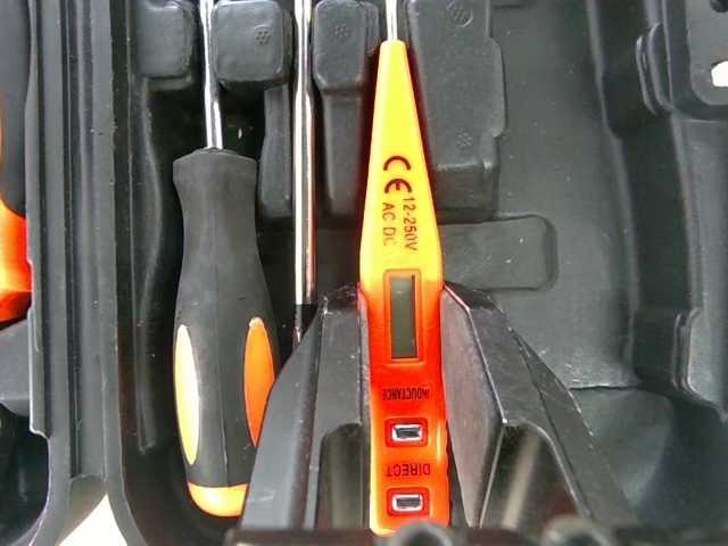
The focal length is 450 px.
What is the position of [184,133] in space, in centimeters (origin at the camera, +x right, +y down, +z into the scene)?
(-4.4, -3.6, 11.3)

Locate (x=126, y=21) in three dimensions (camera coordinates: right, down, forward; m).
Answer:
(-0.054, -0.059, 0.102)

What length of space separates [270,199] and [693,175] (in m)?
0.095

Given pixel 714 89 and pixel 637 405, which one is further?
pixel 637 405

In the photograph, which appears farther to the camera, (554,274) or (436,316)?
(554,274)

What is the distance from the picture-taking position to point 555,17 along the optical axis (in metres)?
0.115

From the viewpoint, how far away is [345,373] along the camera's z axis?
66mm

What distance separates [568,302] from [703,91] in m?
0.054

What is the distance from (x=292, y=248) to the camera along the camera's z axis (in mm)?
110

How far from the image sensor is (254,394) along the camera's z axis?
9.9 centimetres

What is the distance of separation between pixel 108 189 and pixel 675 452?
146 mm

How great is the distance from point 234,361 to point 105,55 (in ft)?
0.242

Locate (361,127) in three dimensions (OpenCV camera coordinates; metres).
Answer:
(0.000, -0.034, 0.104)

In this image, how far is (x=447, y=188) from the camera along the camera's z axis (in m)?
0.100

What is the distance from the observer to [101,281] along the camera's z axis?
97 mm

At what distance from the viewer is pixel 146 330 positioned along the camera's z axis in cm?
10.3

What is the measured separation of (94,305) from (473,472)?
0.084m

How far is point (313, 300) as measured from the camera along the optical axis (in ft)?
0.349

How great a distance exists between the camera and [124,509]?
93 mm

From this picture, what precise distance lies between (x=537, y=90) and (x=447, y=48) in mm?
32

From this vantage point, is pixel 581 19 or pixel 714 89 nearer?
pixel 714 89
